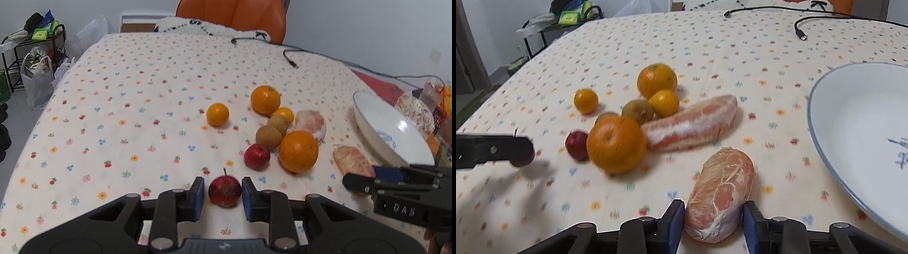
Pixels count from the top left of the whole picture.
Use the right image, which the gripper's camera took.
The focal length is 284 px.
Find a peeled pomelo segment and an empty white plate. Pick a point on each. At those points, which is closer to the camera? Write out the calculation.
Peeled pomelo segment: pixel (721, 192), depth ~ 13.6 cm
Empty white plate: pixel (878, 101), depth ~ 23.0 cm
Depths: 13.6 < 23.0
Closer: peeled pomelo segment
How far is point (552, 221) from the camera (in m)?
0.170
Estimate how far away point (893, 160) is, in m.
0.189
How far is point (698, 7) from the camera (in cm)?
81.7
